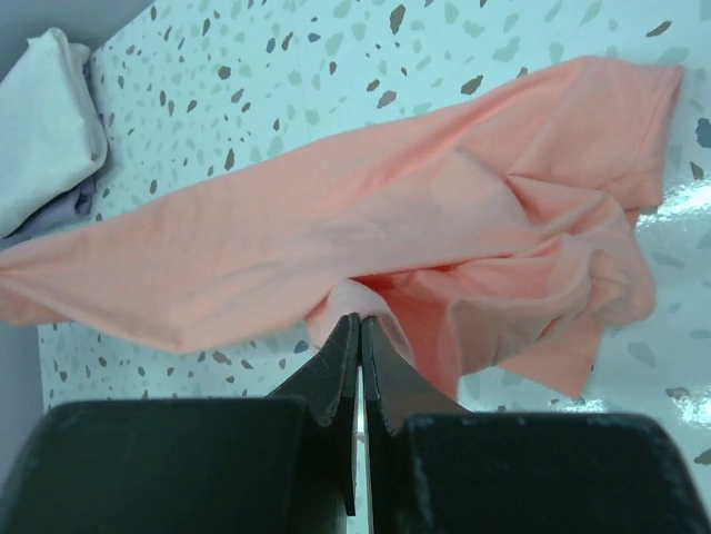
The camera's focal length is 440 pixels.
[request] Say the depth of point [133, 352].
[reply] 57.2cm
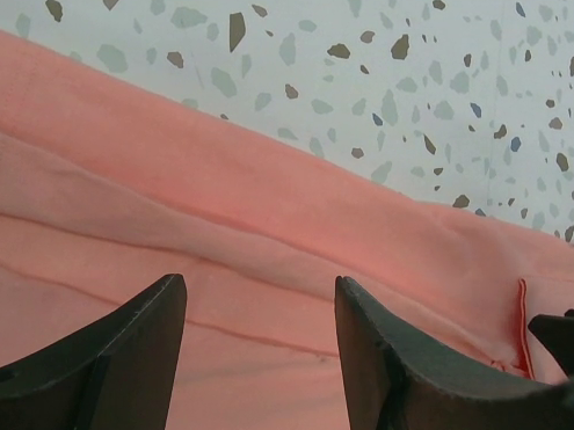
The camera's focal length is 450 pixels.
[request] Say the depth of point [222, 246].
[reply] 27.1cm
